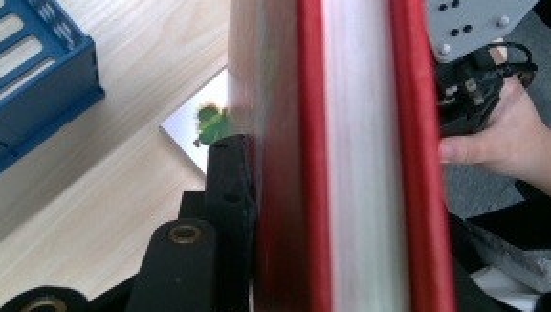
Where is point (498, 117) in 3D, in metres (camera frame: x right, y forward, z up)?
(0.157, 0.311, 0.027)

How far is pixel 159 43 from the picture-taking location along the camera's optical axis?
357mm

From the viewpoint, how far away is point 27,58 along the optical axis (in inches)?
12.40

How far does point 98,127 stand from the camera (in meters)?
0.328

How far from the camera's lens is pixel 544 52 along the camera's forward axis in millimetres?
1345

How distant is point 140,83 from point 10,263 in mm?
174

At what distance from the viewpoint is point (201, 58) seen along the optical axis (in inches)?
14.54

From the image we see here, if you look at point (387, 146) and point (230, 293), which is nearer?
point (387, 146)

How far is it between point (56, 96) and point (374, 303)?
0.946ft

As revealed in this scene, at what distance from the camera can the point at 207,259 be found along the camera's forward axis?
0.227 feet

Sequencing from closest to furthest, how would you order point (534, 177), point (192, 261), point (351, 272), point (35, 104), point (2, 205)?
point (351, 272) < point (192, 261) < point (35, 104) < point (2, 205) < point (534, 177)

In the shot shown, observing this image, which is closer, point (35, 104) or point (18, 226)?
point (35, 104)

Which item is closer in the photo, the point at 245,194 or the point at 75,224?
the point at 245,194

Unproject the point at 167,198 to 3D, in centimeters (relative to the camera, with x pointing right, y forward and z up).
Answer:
(-9.1, 34.0, -3.5)

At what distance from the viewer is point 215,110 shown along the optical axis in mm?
349

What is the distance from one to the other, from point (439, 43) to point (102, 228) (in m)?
0.271

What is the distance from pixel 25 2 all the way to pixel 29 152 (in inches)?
4.79

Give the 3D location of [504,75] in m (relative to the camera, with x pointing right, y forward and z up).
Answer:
(0.135, 0.261, 0.048)

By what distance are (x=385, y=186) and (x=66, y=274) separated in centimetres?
32.1

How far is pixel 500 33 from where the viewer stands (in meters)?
0.239

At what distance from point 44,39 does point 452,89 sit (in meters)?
0.310

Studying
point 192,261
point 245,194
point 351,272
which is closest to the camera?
point 351,272

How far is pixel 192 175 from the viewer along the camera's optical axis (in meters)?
0.350
